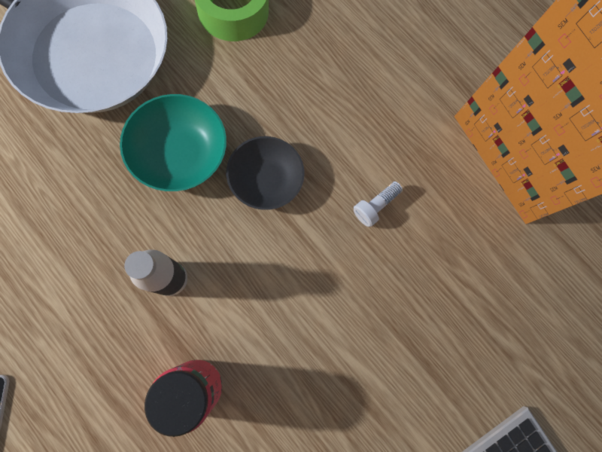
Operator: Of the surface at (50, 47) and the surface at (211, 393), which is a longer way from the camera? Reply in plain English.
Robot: The surface at (50, 47).
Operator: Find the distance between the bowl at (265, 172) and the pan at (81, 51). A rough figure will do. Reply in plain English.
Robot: Around 346 millimeters, point to point.
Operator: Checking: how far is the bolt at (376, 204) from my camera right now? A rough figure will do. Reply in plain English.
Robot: 610 millimeters from the camera.
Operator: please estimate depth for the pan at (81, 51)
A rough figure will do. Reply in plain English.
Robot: It's roughly 661 millimeters from the lens.
